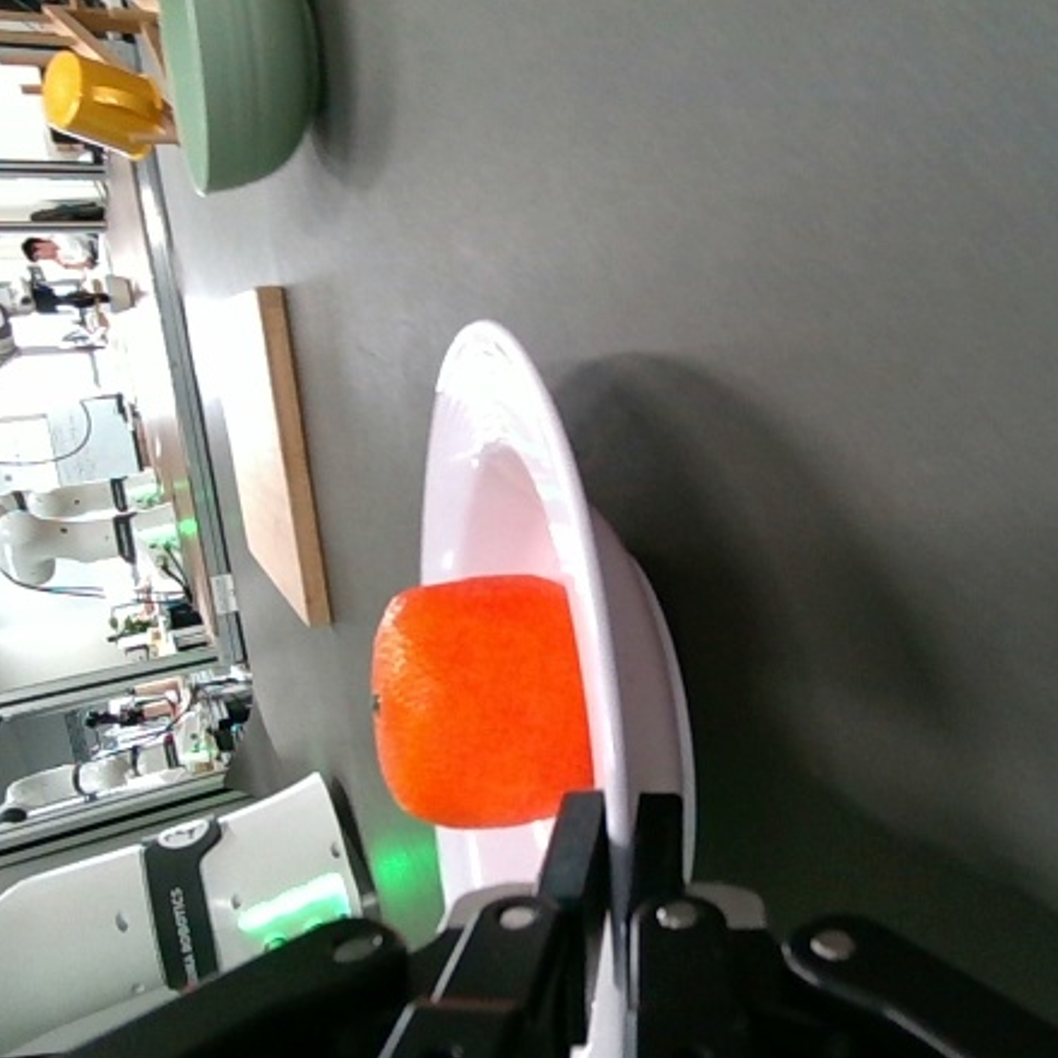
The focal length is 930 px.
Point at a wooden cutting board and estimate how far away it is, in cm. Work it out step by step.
Pixel: (263, 419)
Edges: (242, 295), (286, 599)
Apparent span = sqrt((286 - 242)**2 + (599 - 295)**2) = 307 px
Actual span ~ 23.3 cm
Distance = focal length * actual span / apparent span = 930 * 23.3 / 307 = 70.6 cm
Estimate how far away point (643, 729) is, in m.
0.162
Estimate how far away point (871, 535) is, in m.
0.164
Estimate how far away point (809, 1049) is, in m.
0.107
